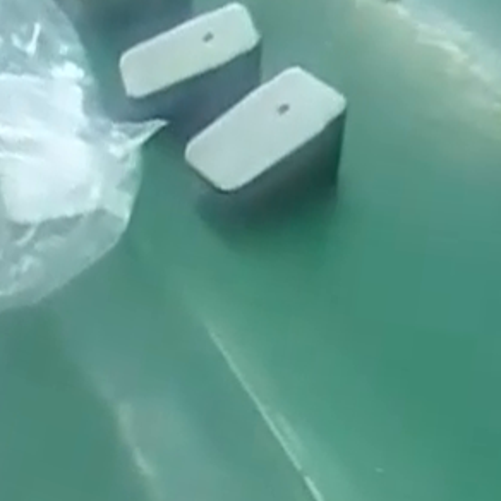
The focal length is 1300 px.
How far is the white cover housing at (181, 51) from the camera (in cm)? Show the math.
Opposite edges: (121, 79), (254, 22)
Actual size ≈ 7.4 cm
Apparent size = √((254 - 121)² + (79 - 22)²) = 145 px
Depth = focal length · actual size / apparent size = 1300 · 7.4 / 145 = 66.3 cm
